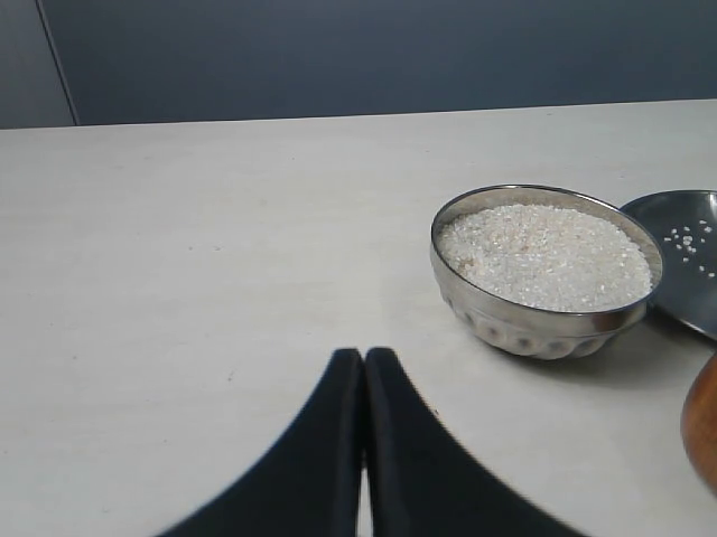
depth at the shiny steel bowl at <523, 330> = 0.29 m
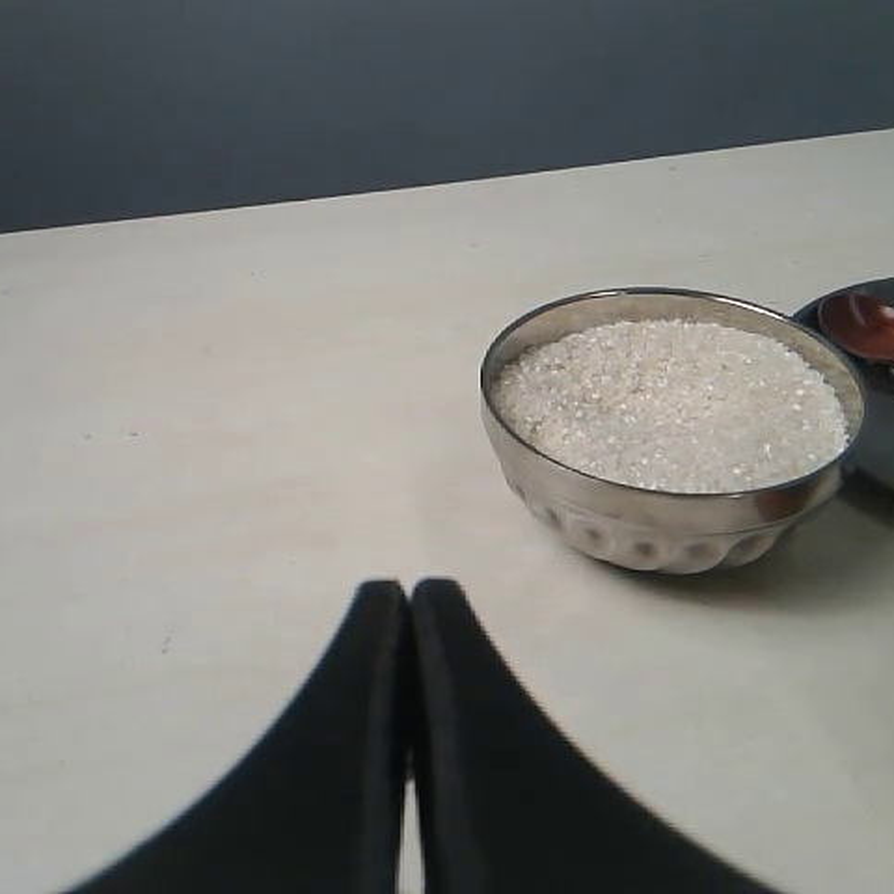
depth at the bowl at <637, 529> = 0.29 m
